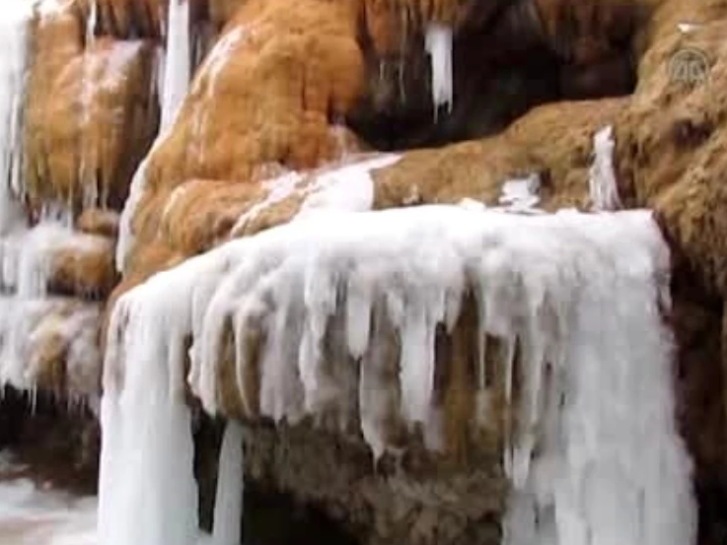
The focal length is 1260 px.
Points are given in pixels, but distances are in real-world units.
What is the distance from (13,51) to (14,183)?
1.55 metres

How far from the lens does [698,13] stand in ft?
31.2

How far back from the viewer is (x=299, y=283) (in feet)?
21.5

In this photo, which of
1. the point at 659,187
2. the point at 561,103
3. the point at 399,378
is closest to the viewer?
the point at 399,378

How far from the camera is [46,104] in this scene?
12827 mm

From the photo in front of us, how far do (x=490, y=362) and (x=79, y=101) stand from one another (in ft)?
23.9

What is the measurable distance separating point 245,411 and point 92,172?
6.11 metres

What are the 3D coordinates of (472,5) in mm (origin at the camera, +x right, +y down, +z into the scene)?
(907, -2243, 10693)

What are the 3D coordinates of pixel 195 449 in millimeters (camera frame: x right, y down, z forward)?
(-1062, 1125, 7961)

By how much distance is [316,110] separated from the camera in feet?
33.5

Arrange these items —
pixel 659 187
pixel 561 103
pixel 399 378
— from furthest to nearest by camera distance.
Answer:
1. pixel 561 103
2. pixel 659 187
3. pixel 399 378

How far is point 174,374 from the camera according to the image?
714 cm

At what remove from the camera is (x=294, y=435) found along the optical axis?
7402mm

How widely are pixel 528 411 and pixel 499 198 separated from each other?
2705 millimetres

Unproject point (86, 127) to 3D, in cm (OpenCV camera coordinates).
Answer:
(-272, -143, 1231)

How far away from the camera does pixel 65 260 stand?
11756 mm

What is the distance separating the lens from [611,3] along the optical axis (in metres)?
10.5

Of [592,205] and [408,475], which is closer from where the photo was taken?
[408,475]

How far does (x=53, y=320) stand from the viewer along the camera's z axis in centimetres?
1122

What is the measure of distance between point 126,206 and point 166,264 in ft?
7.45

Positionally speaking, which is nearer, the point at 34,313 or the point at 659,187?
the point at 659,187

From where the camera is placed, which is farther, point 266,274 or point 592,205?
point 592,205

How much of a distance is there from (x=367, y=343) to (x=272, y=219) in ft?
7.51
